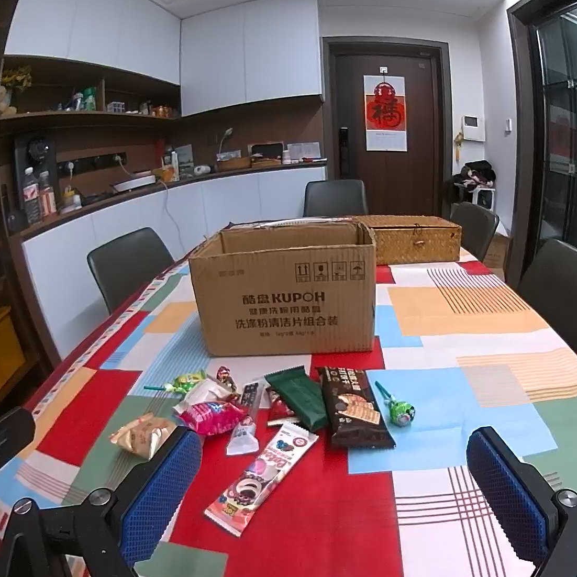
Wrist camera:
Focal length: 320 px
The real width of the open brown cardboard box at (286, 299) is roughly 22.8 centimetres.
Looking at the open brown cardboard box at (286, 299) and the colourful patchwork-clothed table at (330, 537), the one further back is the open brown cardboard box.
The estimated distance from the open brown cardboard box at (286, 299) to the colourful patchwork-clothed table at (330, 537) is 26.9 centimetres.
